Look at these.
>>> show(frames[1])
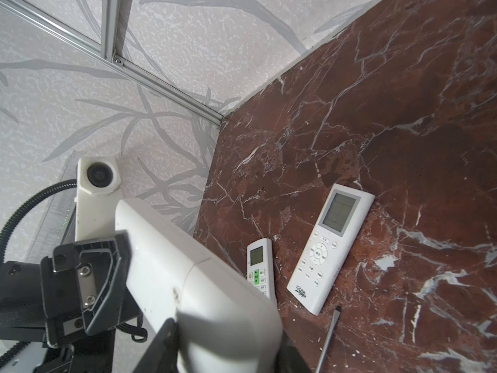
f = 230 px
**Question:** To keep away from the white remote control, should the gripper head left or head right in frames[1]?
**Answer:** left

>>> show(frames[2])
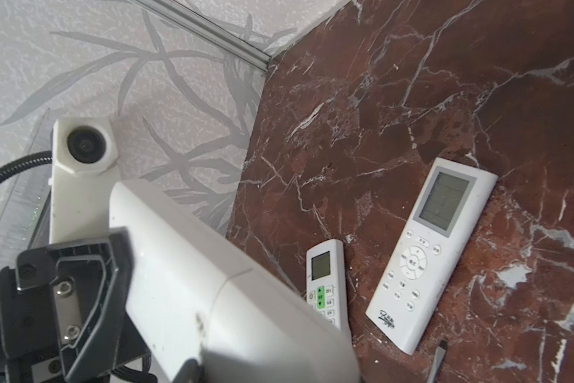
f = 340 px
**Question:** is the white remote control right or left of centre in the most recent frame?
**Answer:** right

